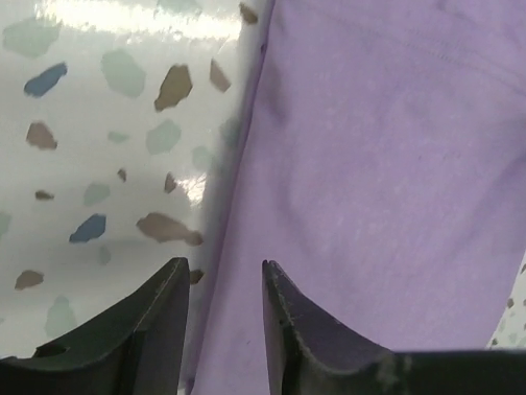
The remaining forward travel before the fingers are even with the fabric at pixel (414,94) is 10.9cm.
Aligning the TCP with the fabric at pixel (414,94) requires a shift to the right.
